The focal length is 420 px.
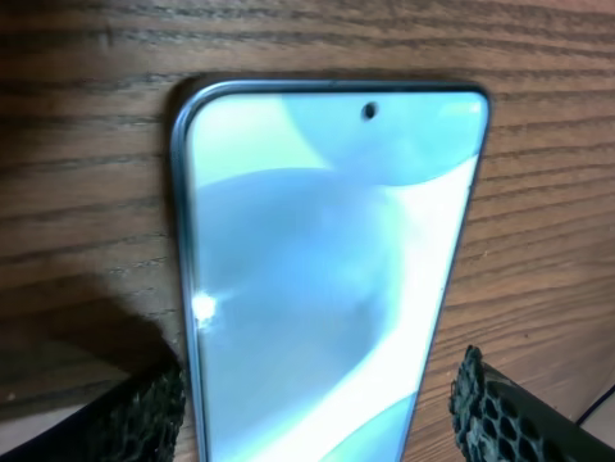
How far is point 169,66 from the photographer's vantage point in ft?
0.23

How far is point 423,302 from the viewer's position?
0.397 feet

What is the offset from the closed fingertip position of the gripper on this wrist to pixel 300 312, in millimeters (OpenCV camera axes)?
(-4, -14, 5)

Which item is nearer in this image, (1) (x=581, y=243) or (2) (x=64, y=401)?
(2) (x=64, y=401)

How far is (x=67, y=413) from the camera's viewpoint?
9.0cm

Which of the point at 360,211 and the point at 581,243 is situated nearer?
the point at 360,211

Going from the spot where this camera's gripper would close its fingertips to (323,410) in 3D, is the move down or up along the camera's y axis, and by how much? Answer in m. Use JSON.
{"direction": "down", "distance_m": 0.018}

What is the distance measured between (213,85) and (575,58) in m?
0.11

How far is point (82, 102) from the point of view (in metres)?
0.07

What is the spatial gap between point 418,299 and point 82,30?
100 millimetres

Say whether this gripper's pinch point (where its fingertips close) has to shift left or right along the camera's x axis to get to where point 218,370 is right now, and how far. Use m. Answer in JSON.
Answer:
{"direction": "left", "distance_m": 0.023}

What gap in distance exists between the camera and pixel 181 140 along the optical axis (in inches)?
2.91

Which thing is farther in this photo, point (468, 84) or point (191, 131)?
point (468, 84)

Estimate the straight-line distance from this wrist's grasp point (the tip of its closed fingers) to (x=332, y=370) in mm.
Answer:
21

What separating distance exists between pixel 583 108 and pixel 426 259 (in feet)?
0.27

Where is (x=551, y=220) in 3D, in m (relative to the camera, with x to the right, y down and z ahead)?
(0.095, -0.004, 0.157)

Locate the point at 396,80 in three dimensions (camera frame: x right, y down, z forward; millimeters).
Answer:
(20, -34, 94)

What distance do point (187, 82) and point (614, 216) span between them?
0.20m

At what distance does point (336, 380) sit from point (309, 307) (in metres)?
0.03

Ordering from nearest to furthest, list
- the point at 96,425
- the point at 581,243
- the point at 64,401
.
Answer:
the point at 96,425
the point at 64,401
the point at 581,243

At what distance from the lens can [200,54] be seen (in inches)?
2.86

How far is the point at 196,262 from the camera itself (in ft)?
0.27

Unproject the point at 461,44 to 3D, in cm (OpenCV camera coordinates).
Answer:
(3.7, -4.5, 9.9)

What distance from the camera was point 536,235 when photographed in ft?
0.51

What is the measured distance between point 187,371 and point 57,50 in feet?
0.23

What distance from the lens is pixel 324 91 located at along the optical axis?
81 millimetres

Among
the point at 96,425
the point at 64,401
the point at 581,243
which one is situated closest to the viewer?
the point at 96,425
